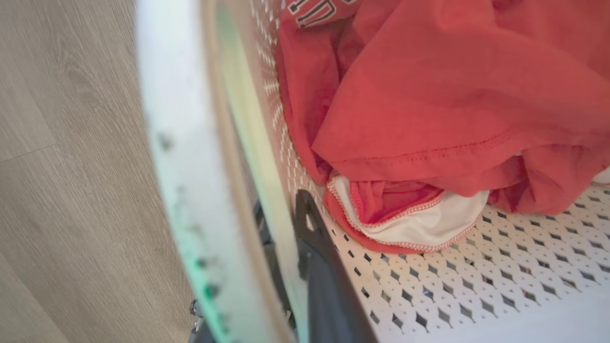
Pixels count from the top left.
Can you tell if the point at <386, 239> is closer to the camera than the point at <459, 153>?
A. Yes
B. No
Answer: B
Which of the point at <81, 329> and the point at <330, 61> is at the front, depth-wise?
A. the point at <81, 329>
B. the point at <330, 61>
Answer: B
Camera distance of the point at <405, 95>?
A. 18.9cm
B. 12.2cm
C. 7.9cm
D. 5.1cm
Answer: B
